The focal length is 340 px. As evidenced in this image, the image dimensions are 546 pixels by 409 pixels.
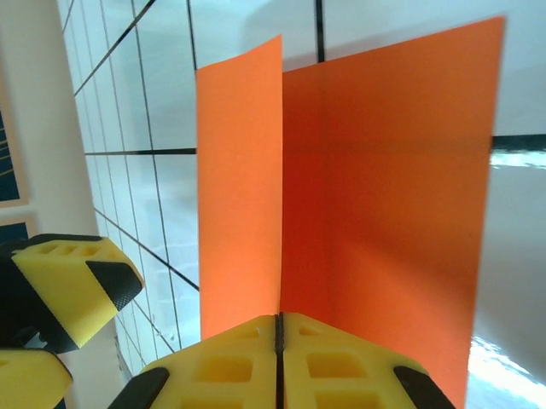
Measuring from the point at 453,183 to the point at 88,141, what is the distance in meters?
0.58

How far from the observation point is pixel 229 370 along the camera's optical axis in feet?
0.23

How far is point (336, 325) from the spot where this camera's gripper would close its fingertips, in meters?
0.04

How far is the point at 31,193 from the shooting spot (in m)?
0.60

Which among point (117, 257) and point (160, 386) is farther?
point (117, 257)

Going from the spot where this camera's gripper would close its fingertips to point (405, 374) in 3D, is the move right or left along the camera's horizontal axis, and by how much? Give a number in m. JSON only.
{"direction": "right", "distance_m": 0.022}

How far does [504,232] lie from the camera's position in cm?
7.7

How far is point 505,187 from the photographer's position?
0.07 meters

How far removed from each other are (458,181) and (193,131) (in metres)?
0.16

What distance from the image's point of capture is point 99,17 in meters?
0.34

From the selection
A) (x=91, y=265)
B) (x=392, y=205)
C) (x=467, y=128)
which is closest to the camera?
(x=467, y=128)

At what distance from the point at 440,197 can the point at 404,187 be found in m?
0.01

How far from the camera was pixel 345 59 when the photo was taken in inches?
4.10

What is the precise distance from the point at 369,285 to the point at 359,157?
43 mm

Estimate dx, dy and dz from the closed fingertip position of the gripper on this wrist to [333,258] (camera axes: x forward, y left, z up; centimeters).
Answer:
(3.1, -2.1, 1.6)

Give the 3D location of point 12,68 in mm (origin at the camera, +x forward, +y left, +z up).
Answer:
(565, 440, 236)

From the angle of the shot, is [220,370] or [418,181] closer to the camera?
[220,370]

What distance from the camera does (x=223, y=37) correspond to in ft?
0.52

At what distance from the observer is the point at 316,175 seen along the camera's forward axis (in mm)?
124

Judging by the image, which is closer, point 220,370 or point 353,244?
point 220,370

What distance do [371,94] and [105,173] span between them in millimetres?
453

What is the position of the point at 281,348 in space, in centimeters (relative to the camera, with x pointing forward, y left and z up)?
(7.0, -0.2, -2.9)

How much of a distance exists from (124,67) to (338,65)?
0.27 m

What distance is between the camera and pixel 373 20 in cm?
9.4

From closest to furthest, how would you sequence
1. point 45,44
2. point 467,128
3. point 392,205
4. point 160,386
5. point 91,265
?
point 160,386
point 467,128
point 392,205
point 91,265
point 45,44

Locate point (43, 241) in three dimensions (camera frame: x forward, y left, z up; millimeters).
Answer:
(172, 118, -17)

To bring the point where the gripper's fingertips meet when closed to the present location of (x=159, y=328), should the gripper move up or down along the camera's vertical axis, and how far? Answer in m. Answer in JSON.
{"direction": "down", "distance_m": 0.099}
